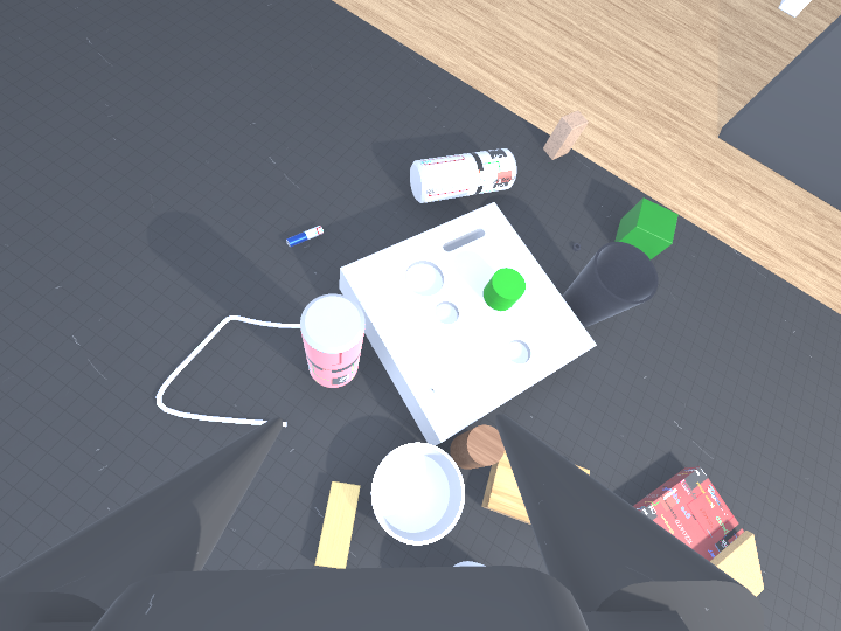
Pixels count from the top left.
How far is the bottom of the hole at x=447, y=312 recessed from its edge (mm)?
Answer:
7 mm.
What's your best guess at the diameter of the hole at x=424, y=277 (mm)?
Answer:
43 mm.
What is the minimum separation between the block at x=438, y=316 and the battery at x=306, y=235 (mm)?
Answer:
73 mm.
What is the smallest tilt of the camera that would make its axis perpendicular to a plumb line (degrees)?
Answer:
66 degrees.
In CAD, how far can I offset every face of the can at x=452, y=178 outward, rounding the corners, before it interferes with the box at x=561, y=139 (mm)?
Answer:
91 mm.
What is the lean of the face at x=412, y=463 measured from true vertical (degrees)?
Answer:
90 degrees.
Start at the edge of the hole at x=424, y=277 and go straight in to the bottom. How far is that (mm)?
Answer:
7 mm.
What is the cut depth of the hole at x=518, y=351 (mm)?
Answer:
7 mm.
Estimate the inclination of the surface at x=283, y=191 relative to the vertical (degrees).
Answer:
90 degrees.
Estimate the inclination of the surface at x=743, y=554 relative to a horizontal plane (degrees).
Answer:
29 degrees.
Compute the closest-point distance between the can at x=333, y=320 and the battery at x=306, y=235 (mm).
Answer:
126 mm.
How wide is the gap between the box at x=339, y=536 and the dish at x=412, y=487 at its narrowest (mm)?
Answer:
13 mm.
